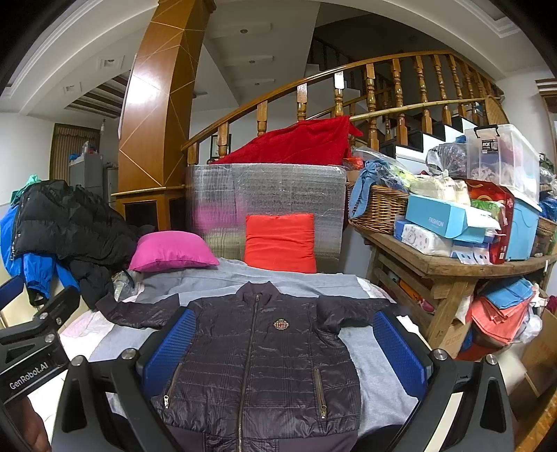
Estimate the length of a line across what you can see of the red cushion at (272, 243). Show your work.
Real size ≈ 39.3 cm
Edges: (245, 243), (313, 243)
Apparent size = 313 - 245 = 68 px
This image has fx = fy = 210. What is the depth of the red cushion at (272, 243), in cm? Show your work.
Distance from the camera = focal length × real size / apparent size = 210 × 39.3 / 68 = 121.4 cm
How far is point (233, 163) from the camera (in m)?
1.224
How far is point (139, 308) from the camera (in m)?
0.665
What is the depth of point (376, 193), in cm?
87.0
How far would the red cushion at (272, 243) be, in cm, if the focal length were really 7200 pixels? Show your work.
Distance from the camera = focal length × real size / apparent size = 7200 × 39.3 / 68 = 4161.2 cm
